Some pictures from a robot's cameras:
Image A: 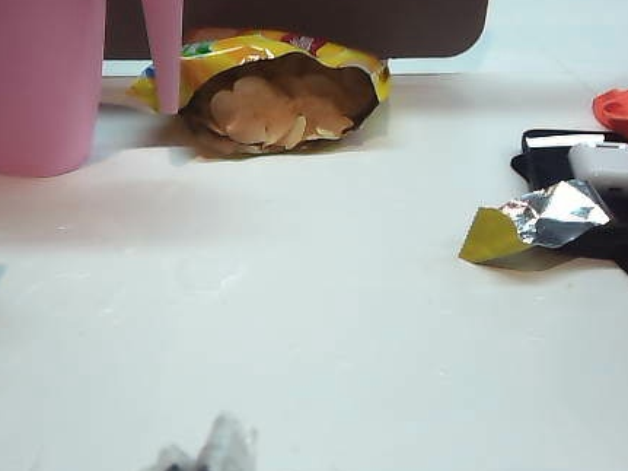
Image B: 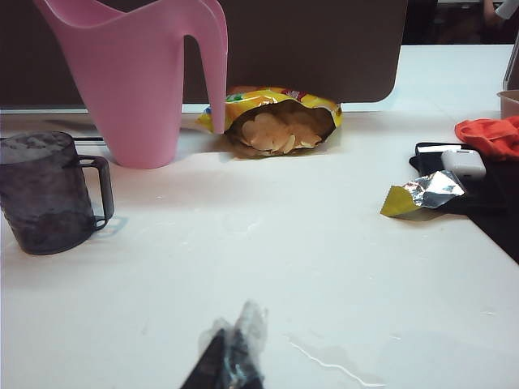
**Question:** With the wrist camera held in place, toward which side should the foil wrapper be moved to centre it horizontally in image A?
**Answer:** left

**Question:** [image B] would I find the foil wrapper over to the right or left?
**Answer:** right

